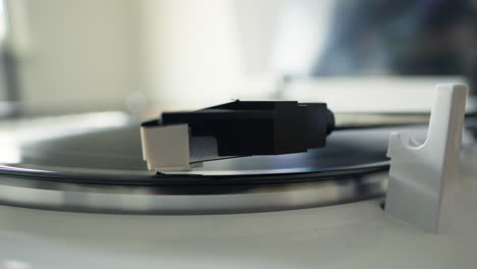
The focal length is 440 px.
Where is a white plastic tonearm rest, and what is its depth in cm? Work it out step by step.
Location: (428, 164)
Endpoints: (410, 222), (453, 85)
Size in the image = √((453 - 410)² + (222 - 85)²) = 144 px
True size ≈ 3.8 cm
Distance from the camera = focal length · true size / size in the image = 440 · 3.8 / 144 = 11.6 cm
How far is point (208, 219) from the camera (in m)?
0.122
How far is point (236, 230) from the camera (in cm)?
11.8
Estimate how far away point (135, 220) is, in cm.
12.2
